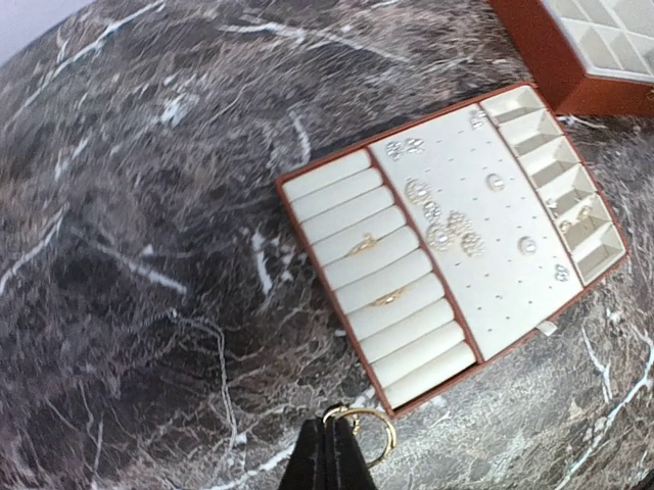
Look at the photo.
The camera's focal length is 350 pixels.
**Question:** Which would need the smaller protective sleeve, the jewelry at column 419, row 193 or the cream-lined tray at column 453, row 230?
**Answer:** The jewelry

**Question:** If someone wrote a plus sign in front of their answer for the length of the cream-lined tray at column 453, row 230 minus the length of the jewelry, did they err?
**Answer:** No

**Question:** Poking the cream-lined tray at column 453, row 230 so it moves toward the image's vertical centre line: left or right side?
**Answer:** Right

